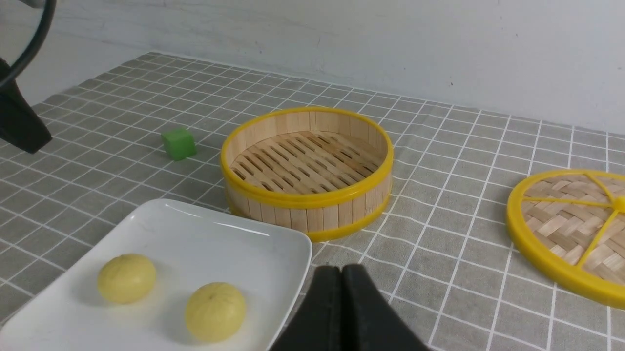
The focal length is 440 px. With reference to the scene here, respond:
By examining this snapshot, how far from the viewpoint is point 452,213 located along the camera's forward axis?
0.564m

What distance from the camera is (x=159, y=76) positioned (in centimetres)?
97.6

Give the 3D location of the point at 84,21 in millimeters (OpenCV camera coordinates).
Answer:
(-624, -427, 1169)

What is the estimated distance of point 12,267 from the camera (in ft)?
1.662

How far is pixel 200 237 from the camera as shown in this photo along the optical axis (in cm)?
52.3

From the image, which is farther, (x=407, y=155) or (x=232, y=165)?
(x=407, y=155)

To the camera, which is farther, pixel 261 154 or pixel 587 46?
pixel 587 46

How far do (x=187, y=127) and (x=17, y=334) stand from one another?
43.9 centimetres

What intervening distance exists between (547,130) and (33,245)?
764mm

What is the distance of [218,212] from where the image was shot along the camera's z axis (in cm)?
53.8

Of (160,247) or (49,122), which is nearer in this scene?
(160,247)

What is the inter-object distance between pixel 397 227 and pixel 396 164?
144mm

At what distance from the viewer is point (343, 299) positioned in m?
0.095

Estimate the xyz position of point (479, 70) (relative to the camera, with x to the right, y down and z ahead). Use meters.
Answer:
(0.271, -0.196, 0.767)

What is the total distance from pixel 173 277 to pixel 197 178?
0.199 metres

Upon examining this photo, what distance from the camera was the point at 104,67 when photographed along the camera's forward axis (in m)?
1.018

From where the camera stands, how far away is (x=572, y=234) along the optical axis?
1.615ft

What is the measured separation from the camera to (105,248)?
50.1 cm

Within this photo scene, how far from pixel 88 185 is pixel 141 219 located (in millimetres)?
160

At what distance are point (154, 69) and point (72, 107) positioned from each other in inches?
8.69

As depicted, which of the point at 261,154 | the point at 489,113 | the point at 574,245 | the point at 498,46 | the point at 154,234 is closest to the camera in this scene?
the point at 574,245

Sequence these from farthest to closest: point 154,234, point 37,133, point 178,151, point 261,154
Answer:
point 178,151
point 261,154
point 154,234
point 37,133

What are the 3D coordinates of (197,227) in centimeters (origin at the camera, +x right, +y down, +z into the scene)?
(-15.0, 5.3, 53.5)
